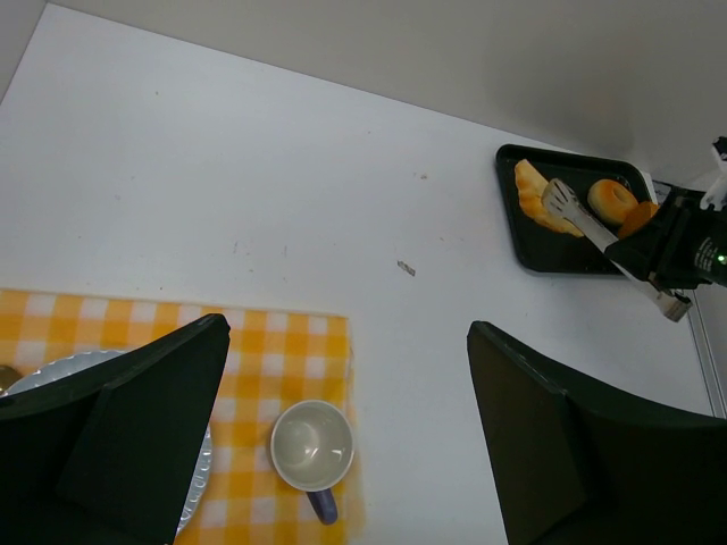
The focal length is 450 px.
Prompt: Where along the depth axis is the yellow checked cloth near (289,358), counting from the camera? A rough figure will do.
Response: 52 centimetres

Prompt: remaining end effector advance to the mug near (311,439)? A rough figure will do.
Response: 9 centimetres

Prompt: how far left or right do the fingers have to go to be in line with the mug near (311,439)
A rough figure will do.
Response: left by 5 centimetres

Prompt: Which way is the yellow checked cloth near (289,358) from the gripper, left or right?
Response: left

